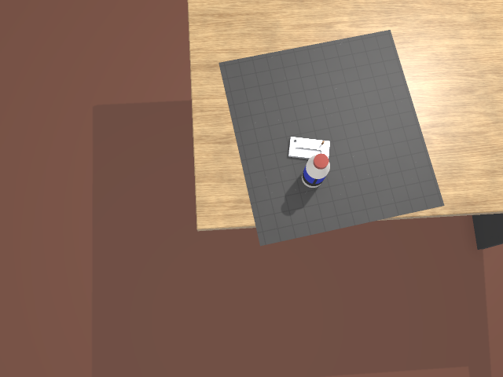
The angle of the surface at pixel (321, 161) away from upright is 90°.
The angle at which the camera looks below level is 77°.
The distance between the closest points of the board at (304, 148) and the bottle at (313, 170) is 1.6 cm.
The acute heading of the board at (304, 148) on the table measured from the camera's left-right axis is 7°.
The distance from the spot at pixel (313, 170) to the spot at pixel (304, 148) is 13.0 cm.
